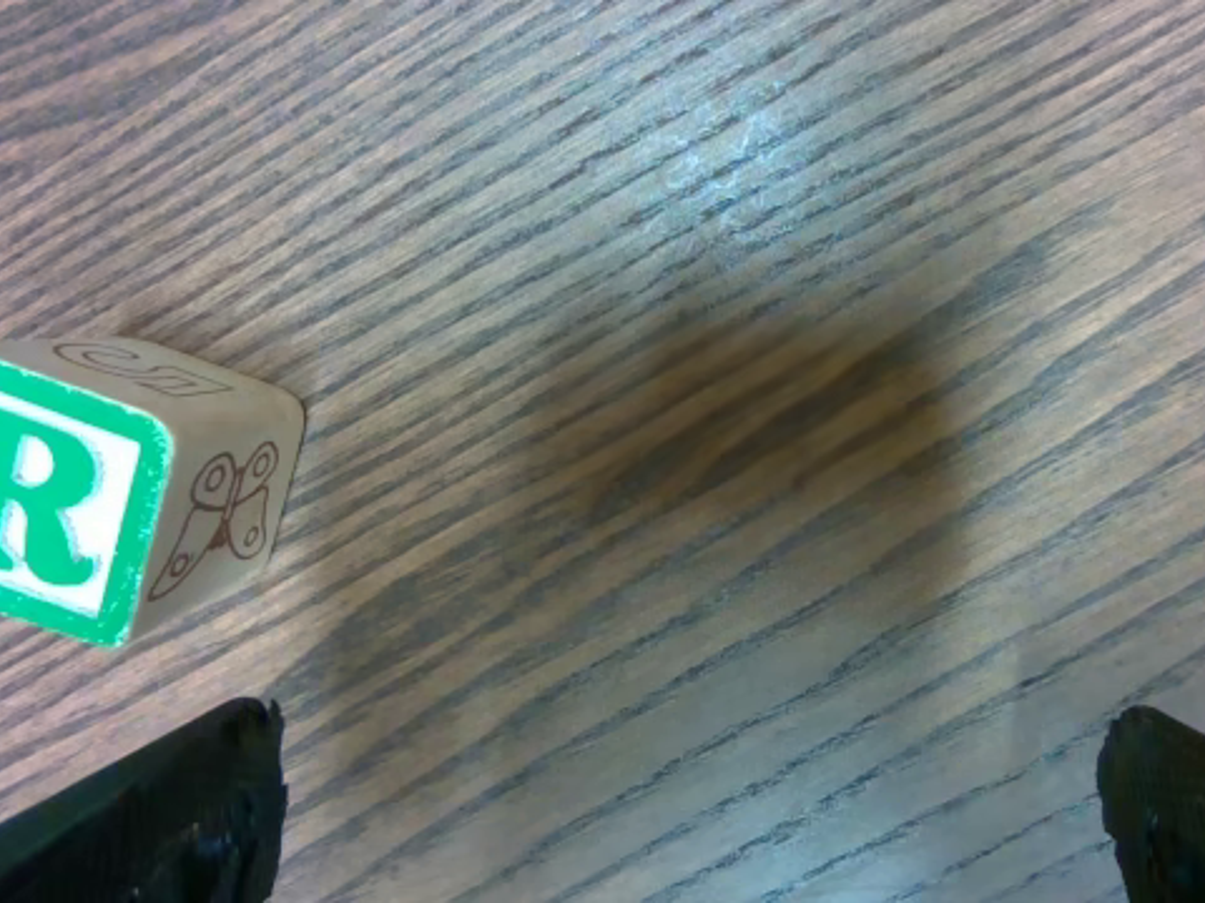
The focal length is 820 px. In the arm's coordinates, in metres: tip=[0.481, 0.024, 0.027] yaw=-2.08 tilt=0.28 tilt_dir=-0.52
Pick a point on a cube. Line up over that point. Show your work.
Cube: pixel (104, 450)
Where the gripper would land: (712, 645)
Offset right in the picture ≈ -0.070 m
Offset up in the picture ≈ 0.034 m
Picture right, in the arm's axes = (cos(yaw), sin(yaw)) = (cos(-2.08), sin(-2.08)) = (-0.487, -0.873)
Picture up, in the arm's axes = (-sin(yaw), cos(yaw)) = (0.873, -0.487)
Move = offset right * picture right + offset up * picture up = -0.070 * (-0.487, -0.873) + 0.034 * (0.873, -0.487) = (0.064, 0.045) m
New position = tip + move = (0.481, 0.024) + (0.064, 0.045) = (0.545, 0.069) m
Distance to move = sqrt(0.064^2 + 0.045^2) = 0.078 m
Already lined up (within 0.02 m)? 0.078 >= 0.02, so no
